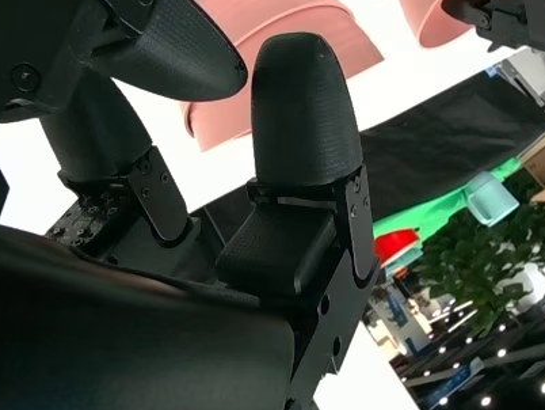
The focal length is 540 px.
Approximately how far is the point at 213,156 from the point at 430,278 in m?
3.51

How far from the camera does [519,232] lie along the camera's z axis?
12.428ft

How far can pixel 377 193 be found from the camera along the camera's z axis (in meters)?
0.92

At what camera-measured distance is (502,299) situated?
3.79 m

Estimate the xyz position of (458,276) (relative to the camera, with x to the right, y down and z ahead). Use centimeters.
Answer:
(134.0, 51.1, 377.3)

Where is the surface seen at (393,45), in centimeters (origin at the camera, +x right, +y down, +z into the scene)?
(12.0, -15.8, 51.7)

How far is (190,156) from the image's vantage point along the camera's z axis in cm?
49.9

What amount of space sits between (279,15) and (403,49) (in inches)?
11.53

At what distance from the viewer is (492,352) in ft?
14.78

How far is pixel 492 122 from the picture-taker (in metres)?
0.99

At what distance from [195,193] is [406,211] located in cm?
45.5

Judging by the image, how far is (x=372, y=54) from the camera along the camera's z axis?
317 millimetres

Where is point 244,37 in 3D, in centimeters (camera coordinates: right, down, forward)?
(-1.5, -9.0, 28.6)

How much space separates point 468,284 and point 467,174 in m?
3.07

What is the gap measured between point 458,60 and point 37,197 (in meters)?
0.53

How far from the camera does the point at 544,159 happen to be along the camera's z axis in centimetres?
198.3

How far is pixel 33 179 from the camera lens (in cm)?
38.5

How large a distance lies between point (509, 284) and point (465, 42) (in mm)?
3618
